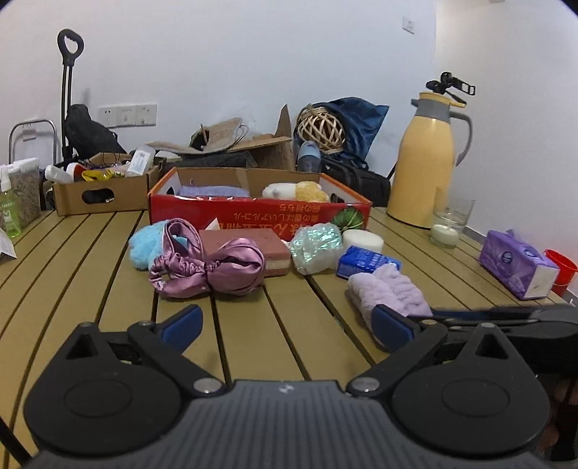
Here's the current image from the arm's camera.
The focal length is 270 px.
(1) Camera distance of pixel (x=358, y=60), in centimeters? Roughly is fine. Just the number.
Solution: 102
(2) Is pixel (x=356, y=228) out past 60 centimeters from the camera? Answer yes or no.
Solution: no
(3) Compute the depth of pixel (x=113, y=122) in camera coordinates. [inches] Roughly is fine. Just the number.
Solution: 33
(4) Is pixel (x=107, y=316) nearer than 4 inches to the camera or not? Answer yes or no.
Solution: no
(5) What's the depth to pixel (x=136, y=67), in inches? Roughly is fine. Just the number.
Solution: 30
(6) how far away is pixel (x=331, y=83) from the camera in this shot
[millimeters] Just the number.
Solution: 1039
